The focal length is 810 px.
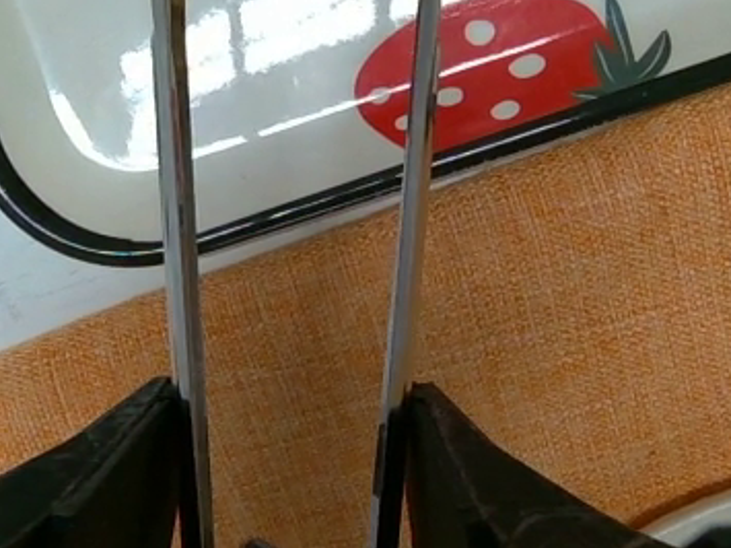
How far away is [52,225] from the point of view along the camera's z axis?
20.8 cm

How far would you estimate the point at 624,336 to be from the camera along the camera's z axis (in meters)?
0.223

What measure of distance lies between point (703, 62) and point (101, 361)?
0.568 ft

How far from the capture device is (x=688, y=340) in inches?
8.83

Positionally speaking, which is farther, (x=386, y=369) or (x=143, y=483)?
(x=386, y=369)

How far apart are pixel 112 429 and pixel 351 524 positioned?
0.434 ft

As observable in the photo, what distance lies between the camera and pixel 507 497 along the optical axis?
0.090 meters

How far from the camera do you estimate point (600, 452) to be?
23.0cm

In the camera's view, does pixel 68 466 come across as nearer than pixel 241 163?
Yes

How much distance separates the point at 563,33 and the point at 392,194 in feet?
0.202

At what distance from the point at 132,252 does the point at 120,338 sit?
2.4 cm

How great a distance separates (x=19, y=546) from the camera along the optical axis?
0.071 meters

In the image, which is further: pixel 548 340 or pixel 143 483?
pixel 548 340

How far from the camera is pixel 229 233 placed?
0.211 m

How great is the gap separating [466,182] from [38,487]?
0.147 m

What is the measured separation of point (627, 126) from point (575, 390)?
72 millimetres

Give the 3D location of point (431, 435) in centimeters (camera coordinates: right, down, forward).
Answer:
(0.9, 2.3, 11.3)

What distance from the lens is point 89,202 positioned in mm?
217

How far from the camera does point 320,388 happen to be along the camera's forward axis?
0.219 metres

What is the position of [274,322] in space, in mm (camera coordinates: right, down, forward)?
(-24, 13, 213)

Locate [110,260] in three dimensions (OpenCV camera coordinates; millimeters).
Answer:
(-67, -3, 210)
